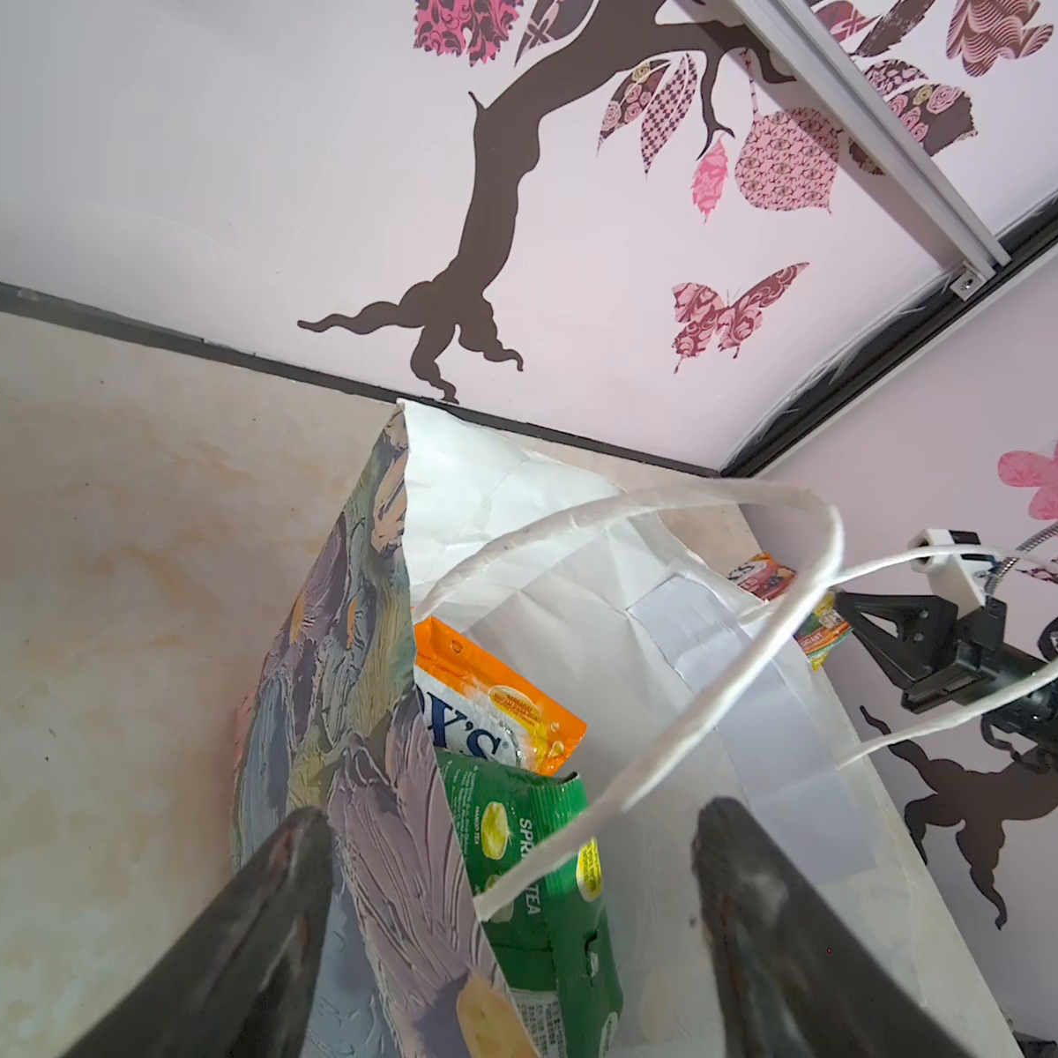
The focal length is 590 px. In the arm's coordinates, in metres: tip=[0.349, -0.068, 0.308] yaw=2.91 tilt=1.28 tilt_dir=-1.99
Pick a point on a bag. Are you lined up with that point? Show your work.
Bag: at (604, 611)
Where the gripper would land, going straight down: (171, 1028)
Offset right in the image ~ 0.123 m
Offset up in the image ~ 0.144 m
Image right, in the arm's axes = (cos(yaw), sin(yaw)) = (cos(2.91), sin(2.91)) = (-0.973, 0.230)
Image up, in the arm's axes = (-sin(yaw), cos(yaw)) = (-0.230, -0.973)
Move = offset right * image right + offset up * image up = 0.123 * (-0.973, 0.230) + 0.144 * (-0.230, -0.973) = (-0.153, -0.112) m
New position = tip + move = (0.349, -0.068) + (-0.153, -0.112) = (0.196, -0.180) m
Distance to move = sqrt((-0.153)**2 + (-0.112)**2) = 0.190 m
Lined up (within 0.02 m)? 0.190 >= 0.02, so no
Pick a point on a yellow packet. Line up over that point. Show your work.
Yellow packet: at (487, 714)
Where the gripper would land, going straight down: (171, 1028)
Offset right in the image ~ 0.068 m
Offset up in the image ~ 0.088 m
Image right, in the arm's axes = (cos(yaw), sin(yaw)) = (cos(2.91), sin(2.91)) = (-0.973, 0.230)
Image up, in the arm's axes = (-sin(yaw), cos(yaw)) = (-0.230, -0.973)
Move = offset right * image right + offset up * image up = 0.068 * (-0.973, 0.230) + 0.088 * (-0.230, -0.973) = (-0.086, -0.070) m
New position = tip + move = (0.349, -0.068) + (-0.086, -0.070) = (0.263, -0.138) m
Distance to move = sqrt((-0.086)**2 + (-0.070)**2) = 0.111 m
Lined up before the move (within 0.02 m)? 0.111 >= 0.02, so no
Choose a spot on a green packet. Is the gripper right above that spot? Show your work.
Green packet: at (510, 806)
Where the gripper would land, going straight down: (171, 1028)
Offset right in the image ~ 0.064 m
Offset up in the image ~ 0.045 m
Image right, in the arm's axes = (cos(yaw), sin(yaw)) = (cos(2.91), sin(2.91)) = (-0.973, 0.230)
Image up, in the arm's axes = (-sin(yaw), cos(yaw)) = (-0.230, -0.973)
Move = offset right * image right + offset up * image up = 0.064 * (-0.973, 0.230) + 0.045 * (-0.230, -0.973) = (-0.073, -0.029) m
New position = tip + move = (0.349, -0.068) + (-0.073, -0.029) = (0.276, -0.097) m
Distance to move = sqrt((-0.073)**2 + (-0.029)**2) = 0.079 m
Lined up (within 0.02 m)? 0.079 >= 0.02, so no
